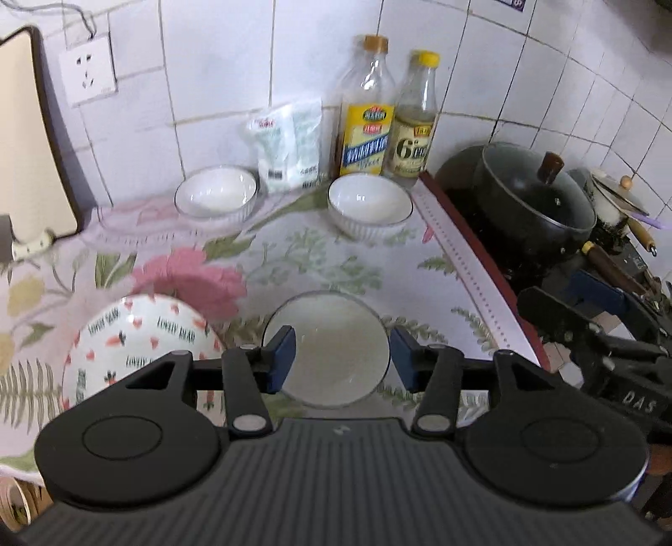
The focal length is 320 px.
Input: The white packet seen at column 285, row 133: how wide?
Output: Somewhere near 9.8 centimetres.
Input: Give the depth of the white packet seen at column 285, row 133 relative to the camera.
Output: Around 43.7 centimetres.
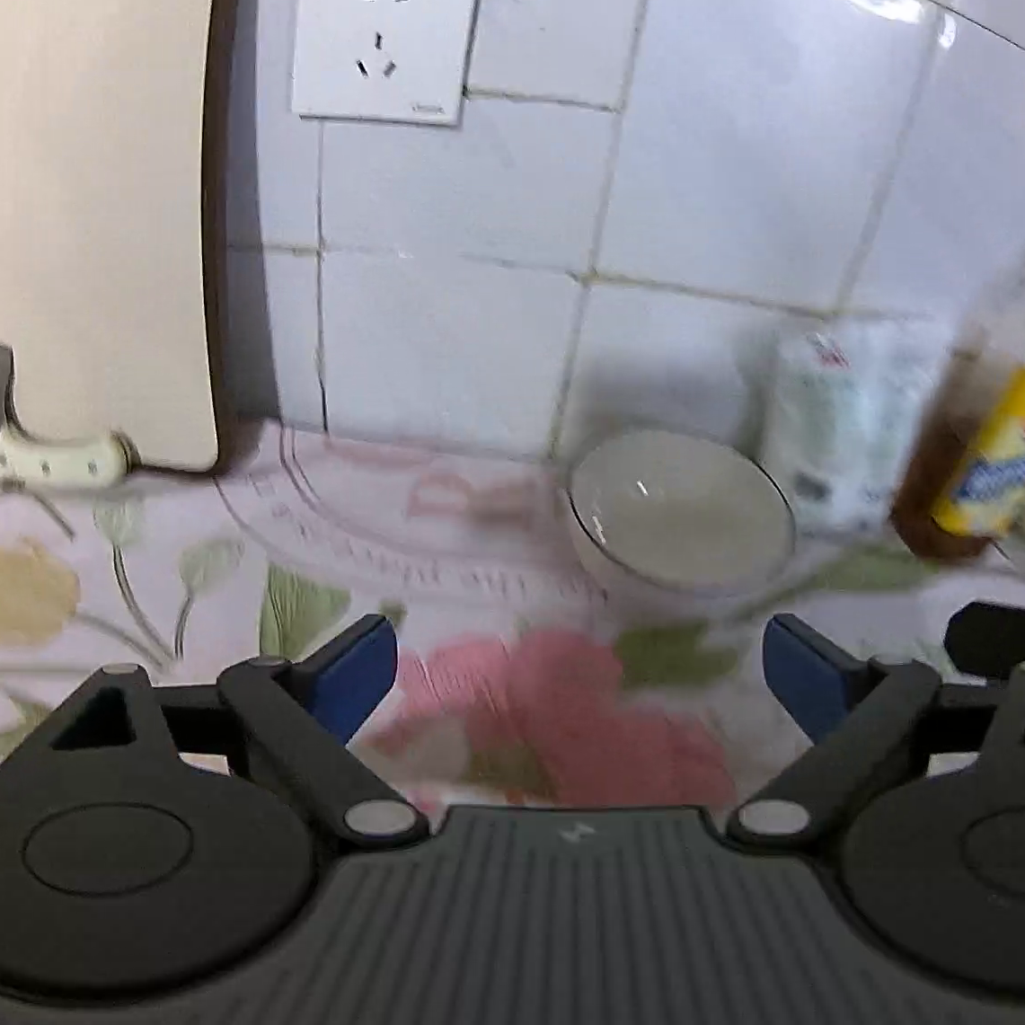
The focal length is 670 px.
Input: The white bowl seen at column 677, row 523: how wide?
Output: Somewhere near 11.8 centimetres.
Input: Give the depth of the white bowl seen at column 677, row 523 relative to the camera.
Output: Around 37.7 centimetres.
